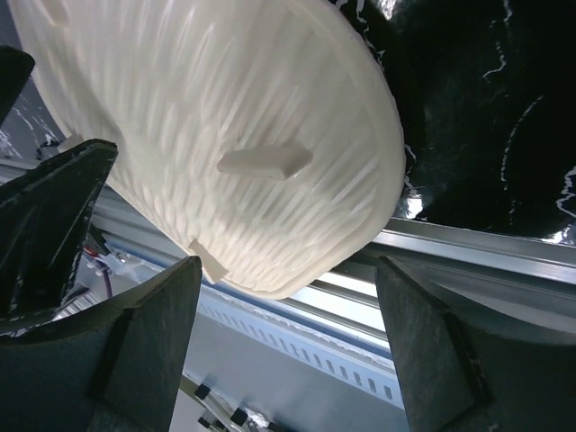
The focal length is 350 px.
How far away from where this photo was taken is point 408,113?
104 millimetres

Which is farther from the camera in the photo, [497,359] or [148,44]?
[148,44]

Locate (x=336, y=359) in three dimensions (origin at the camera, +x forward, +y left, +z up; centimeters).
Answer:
(24.8, -3.1, -9.8)

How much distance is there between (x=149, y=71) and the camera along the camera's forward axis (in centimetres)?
12.4

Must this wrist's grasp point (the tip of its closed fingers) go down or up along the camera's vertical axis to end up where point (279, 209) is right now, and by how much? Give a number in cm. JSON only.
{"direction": "up", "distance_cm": 2.4}

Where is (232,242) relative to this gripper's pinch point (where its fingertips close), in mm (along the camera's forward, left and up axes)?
(25, 27, 8)

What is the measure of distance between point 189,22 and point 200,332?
0.386m

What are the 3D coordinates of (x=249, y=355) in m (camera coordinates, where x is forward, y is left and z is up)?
(0.367, 0.044, -0.142)

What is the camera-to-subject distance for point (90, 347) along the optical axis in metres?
0.068

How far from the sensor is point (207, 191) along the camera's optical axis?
0.152 m

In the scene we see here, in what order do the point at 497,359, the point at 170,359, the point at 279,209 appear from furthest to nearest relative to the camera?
the point at 279,209, the point at 170,359, the point at 497,359

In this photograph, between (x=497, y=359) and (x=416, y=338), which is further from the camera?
(x=416, y=338)

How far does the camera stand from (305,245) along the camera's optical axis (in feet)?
0.489

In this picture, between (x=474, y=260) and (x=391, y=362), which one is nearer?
(x=474, y=260)

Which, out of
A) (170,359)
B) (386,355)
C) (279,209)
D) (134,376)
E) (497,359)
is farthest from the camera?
(386,355)

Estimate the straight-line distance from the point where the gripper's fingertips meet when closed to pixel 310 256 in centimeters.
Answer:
1.2

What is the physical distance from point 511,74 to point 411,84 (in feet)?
0.080

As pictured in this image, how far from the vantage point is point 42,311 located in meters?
0.155

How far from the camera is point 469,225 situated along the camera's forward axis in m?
0.118

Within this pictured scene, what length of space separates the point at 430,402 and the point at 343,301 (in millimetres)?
100

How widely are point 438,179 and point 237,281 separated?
0.134 meters

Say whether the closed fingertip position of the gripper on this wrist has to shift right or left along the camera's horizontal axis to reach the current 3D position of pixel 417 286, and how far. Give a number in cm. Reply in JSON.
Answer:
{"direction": "right", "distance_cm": 4.0}

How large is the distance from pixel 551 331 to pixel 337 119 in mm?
74

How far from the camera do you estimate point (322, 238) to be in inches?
5.57

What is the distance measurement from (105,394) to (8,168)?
481 millimetres

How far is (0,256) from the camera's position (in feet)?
0.441

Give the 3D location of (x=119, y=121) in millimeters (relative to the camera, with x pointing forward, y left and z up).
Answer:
(153, 75, 43)
